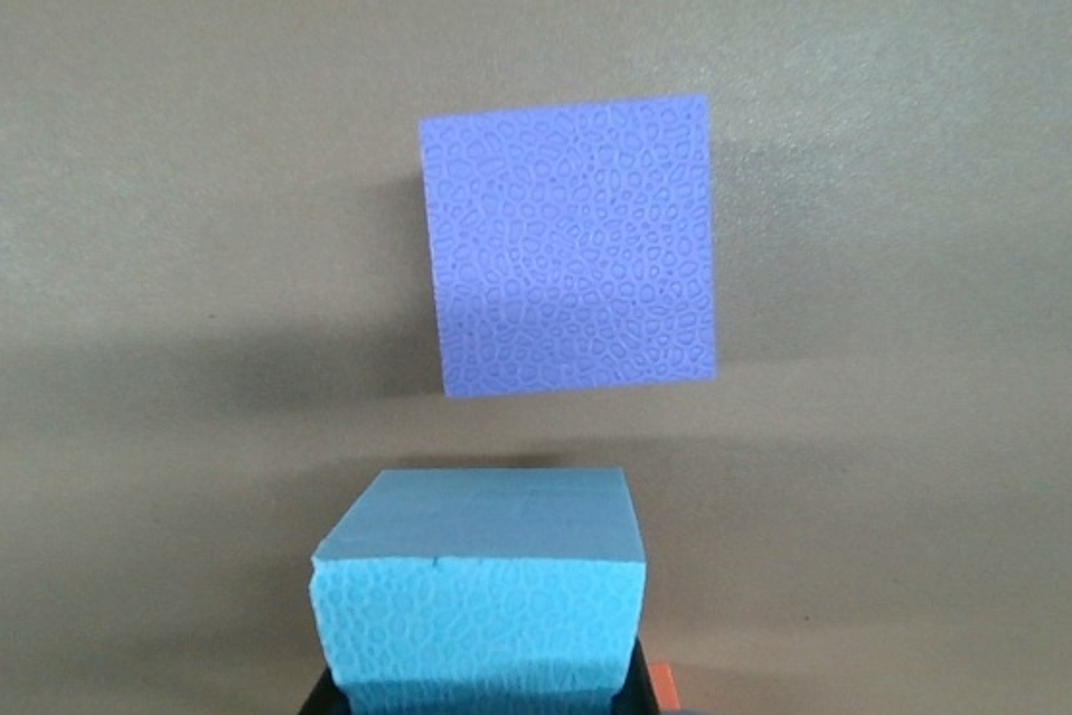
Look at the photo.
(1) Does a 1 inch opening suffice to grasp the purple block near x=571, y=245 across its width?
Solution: no
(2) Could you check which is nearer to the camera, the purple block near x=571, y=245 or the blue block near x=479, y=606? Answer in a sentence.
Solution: When the purple block near x=571, y=245 and the blue block near x=479, y=606 are compared by distance to the camera, the closer is the blue block.
